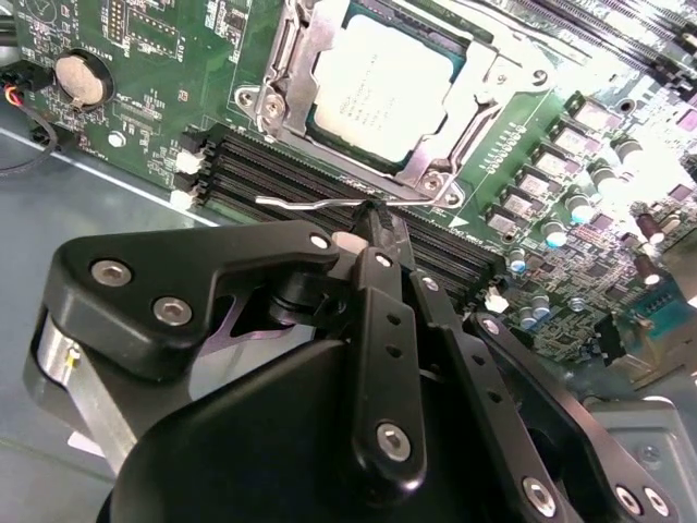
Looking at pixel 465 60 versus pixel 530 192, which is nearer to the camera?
pixel 465 60

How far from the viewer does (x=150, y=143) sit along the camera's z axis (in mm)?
197

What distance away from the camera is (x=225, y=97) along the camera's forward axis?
17.6 cm

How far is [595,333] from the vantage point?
0.221 m

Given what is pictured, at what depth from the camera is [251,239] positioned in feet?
0.336

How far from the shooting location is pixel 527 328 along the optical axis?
21.5 centimetres

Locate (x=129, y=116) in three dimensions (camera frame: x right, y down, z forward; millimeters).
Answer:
(-97, -63, 190)

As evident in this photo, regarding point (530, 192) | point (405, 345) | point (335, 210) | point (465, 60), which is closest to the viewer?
point (405, 345)

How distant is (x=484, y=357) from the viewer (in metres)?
0.098

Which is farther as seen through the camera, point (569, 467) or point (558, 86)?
point (558, 86)

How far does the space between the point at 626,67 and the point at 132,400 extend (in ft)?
0.558

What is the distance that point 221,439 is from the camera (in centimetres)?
6.1

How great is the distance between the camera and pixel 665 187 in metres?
0.166

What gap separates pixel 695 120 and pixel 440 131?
3.42 inches

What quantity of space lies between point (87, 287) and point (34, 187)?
15.5cm

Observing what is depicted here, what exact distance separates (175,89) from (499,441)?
0.175 metres

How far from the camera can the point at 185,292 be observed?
0.078m

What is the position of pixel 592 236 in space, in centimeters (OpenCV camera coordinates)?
(10.6, -0.9, 18.5)

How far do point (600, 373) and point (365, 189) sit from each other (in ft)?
0.502

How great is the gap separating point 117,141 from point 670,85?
216 millimetres

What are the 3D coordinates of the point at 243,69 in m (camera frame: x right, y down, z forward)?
(-0.040, -0.073, 0.167)

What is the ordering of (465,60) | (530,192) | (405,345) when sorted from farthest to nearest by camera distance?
(530,192)
(465,60)
(405,345)

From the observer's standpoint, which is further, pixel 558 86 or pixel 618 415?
pixel 618 415
